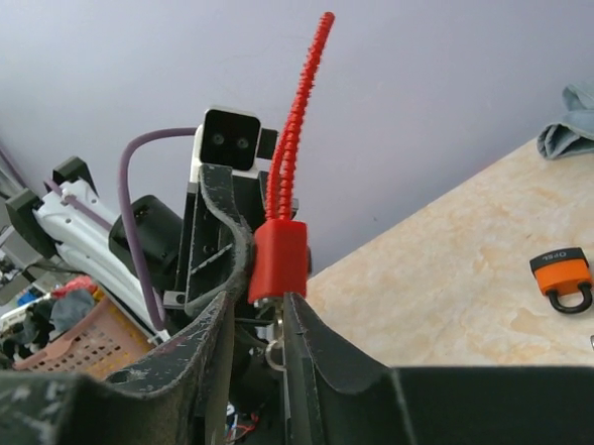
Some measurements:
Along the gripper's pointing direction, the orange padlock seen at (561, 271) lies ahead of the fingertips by 5.5 in.
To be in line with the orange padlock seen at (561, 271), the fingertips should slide 11.0 in to the right.
